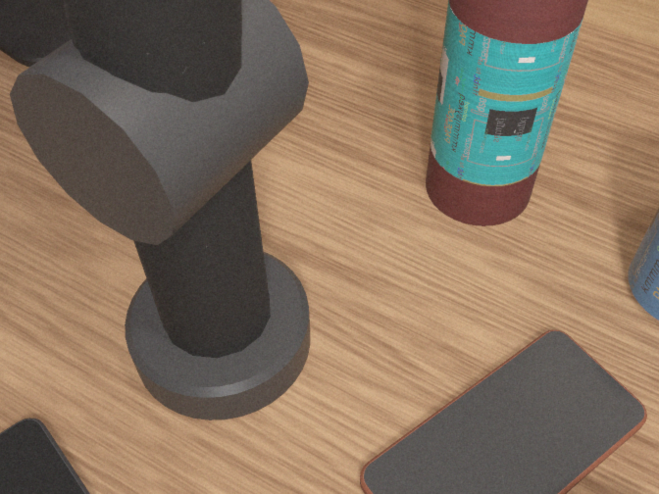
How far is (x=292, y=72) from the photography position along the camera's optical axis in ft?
1.00

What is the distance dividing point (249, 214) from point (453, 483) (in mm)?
178

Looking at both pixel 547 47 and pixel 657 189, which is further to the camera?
pixel 657 189

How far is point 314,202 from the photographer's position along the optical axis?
52.4 cm

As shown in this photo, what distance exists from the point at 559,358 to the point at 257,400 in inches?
7.00

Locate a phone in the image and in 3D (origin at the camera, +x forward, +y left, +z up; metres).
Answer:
(515, 428), at (0.406, -0.103, -0.100)

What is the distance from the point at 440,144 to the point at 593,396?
7.14 inches

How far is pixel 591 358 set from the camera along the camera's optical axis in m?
0.43

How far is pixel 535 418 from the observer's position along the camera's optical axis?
1.344ft

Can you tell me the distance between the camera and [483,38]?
397 mm

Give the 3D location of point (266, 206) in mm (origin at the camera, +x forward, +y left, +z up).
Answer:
(522, 44, 28)

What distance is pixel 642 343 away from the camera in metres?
0.45

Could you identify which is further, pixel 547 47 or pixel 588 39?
pixel 588 39

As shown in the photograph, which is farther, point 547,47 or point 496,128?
point 496,128

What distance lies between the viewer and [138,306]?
0.43 meters

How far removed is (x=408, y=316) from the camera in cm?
46.3

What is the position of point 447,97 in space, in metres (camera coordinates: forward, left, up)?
(0.448, -0.072, 0.091)

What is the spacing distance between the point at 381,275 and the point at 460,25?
0.540 feet
